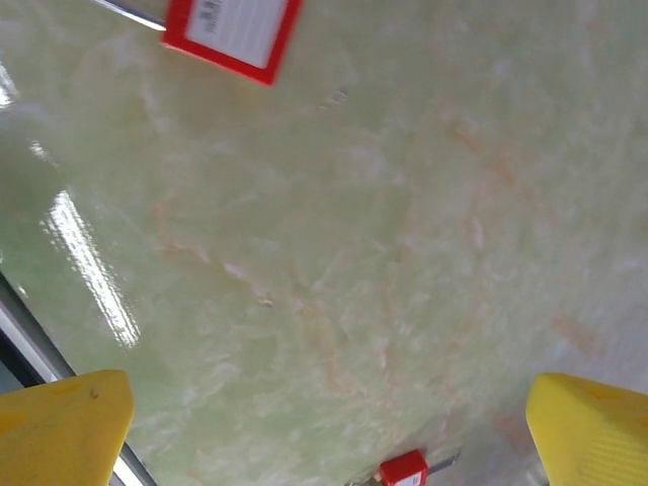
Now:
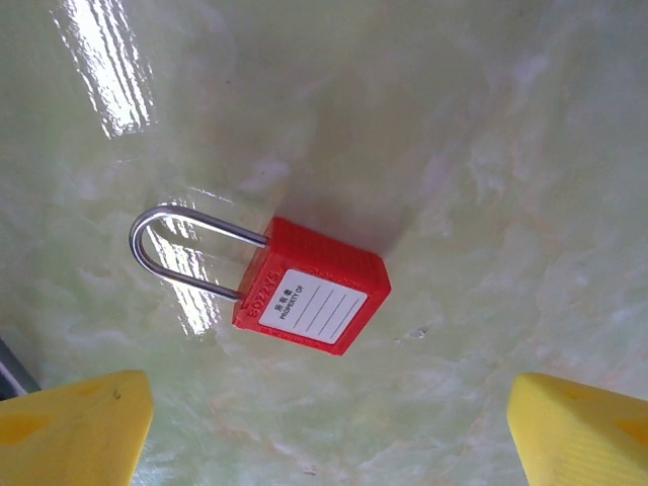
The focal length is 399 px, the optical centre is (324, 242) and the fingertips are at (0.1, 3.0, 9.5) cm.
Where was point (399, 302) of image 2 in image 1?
[316, 55]
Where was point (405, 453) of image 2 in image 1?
[352, 264]
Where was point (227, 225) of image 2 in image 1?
out of view
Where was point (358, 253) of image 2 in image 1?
out of view
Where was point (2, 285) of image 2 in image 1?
out of view
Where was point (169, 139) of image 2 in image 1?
out of view
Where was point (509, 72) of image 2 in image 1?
out of view
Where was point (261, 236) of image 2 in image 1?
out of view
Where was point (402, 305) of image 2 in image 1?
[319, 58]
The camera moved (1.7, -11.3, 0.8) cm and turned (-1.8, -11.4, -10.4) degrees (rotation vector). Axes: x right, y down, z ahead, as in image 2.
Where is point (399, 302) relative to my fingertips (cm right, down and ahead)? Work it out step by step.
Match in image 1: (316, 55)
Lens distortion: small
Without the rotation = (316, 55) rotated by (1.8, 11.4, 10.4) degrees = (433, 44)
Disparity in y = 44 - 302 = -258 px
Pixels from centre = 44 - 242 = -198 px
Depth = (focal length * move down - pixels from centre * move ahead) / disparity = (399 * (-11.3) - (-198) * 0.8) / (-258) = (-4508.7 - (-158.4)) / (-258) = -4350.3 / (-258) = 16.9 cm
Right of the camera = (x - centre x) * depth / focal length = (399 - 324) * 16.9 / 399 = 3.2 cm
Down from the camera = (y - centre y) * depth / focal length = (302 - 242) * 16.9 / 399 = 2.5 cm
Offset = (right, down, depth) - fingertips = (3.2, 2.5, 16.9) - (0.1, 3.0, 9.5) = (3.1, -0.5, 7.4) cm
Between the fingers? no
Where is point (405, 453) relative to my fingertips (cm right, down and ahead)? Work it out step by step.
Match in image 1: (352, 264)
Lens distortion: small
Without the rotation = (352, 264) rotated by (1.8, 11.4, 10.4) degrees = (430, 264)
Disparity in y = 264 - 453 = -189 px
Pixels from centre = 264 - 242 = 22 px
Depth = (focal length * move down - pixels from centre * move ahead) / disparity = (399 * (-11.3) - 22 * 0.8) / (-189) = (-4508.7 - 17.6) / (-189) = -4526.3 / (-189) = 23.9 cm
Right of the camera = (x - centre x) * depth / focal length = (405 - 324) * 23.9 / 399 = 4.9 cm
Down from the camera = (y - centre y) * depth / focal length = (453 - 242) * 23.9 / 399 = 12.6 cm
Offset = (right, down, depth) - fingertips = (4.9, 12.6, 23.9) - (0.1, 3.0, 9.5) = (4.8, 9.6, 14.4) cm
Between the fingers? no
